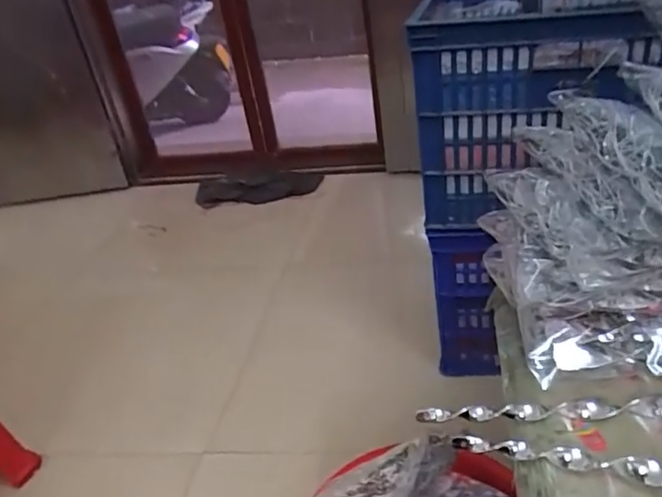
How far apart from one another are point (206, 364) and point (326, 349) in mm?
480

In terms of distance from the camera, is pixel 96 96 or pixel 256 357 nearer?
pixel 256 357

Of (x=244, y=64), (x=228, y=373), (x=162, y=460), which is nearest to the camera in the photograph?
(x=162, y=460)

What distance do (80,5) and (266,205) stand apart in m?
1.103

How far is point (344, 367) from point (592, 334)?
1840 millimetres

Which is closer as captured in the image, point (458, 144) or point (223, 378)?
point (458, 144)

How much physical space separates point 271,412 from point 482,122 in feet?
4.946

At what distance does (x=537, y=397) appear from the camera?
0.445 meters

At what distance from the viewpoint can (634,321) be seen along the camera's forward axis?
457 millimetres

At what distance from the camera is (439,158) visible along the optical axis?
1.245 metres

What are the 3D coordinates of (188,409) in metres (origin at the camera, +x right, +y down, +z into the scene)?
(-0.551, 0.634, 2.257)

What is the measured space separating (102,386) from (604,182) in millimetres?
2287

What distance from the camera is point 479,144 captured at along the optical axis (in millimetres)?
1135

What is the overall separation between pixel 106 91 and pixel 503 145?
208.7 centimetres

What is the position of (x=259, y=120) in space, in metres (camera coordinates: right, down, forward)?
(-0.343, -0.638, 2.815)

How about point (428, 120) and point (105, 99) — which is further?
point (105, 99)

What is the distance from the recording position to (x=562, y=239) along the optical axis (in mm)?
467

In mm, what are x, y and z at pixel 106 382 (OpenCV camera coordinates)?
(-888, 536, 2345)

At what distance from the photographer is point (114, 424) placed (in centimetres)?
229.2

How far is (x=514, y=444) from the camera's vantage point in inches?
15.75

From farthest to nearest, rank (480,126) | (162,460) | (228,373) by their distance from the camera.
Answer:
(228,373) > (162,460) > (480,126)

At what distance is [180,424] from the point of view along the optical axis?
2249 millimetres

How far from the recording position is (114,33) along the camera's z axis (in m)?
2.470
